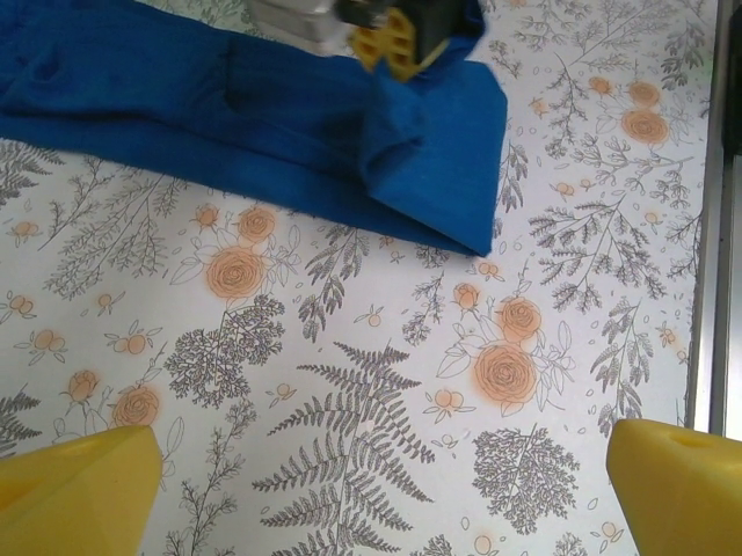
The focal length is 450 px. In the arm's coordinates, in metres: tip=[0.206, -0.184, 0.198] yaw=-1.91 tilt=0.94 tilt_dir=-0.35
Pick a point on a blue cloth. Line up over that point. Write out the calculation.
Blue cloth: pixel (124, 81)
Spot straight below the gripper: (382, 492)
Gap right in the picture ≈ -0.210 m
Gap up in the picture ≈ 0.312 m
Picture right, in the arm's axes = (cos(yaw), sin(yaw)) = (cos(-1.91), sin(-1.91)) = (-0.333, -0.943)
Picture up, in the arm's axes = (-sin(yaw), cos(yaw)) = (0.943, -0.333)
Move = gap right × picture right + gap up × picture up = -0.210 × (-0.333, -0.943) + 0.312 × (0.943, -0.333) = (0.364, 0.094) m
New position = tip + move = (0.206, -0.184) + (0.364, 0.094) = (0.570, -0.090) m
Length of the move = √(0.364² + 0.094²) = 0.376 m
Lined up before the move (within 0.02 m)? 0.376 ≥ 0.02, so no
